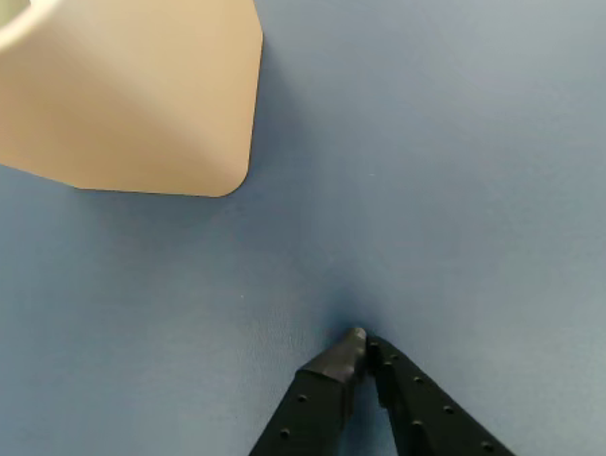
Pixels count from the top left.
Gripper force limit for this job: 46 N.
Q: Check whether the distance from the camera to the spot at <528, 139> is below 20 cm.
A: Yes.
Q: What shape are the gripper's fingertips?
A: Tapered to a narrow tip
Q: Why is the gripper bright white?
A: The gripper isn't white; its fingers are black.
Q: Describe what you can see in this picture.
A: A dark two-fingered gripper with its tips together points at a plain blue-grey surface, with part of a tan, round-cornered object at the upper left.
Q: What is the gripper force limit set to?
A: The gripper force limit is 46 N.
